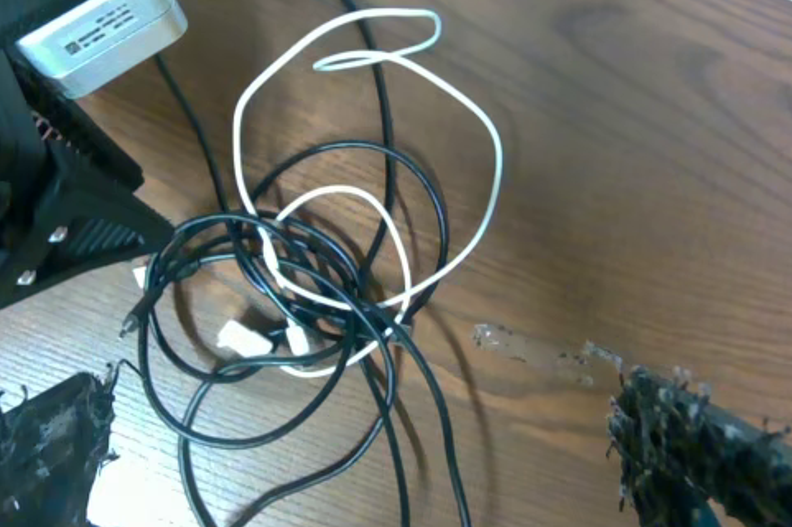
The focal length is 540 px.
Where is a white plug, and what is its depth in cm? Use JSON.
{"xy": [236, 338], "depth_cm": 30.5}
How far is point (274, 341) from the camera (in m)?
0.31
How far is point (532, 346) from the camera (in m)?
0.33
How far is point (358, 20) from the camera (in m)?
0.34
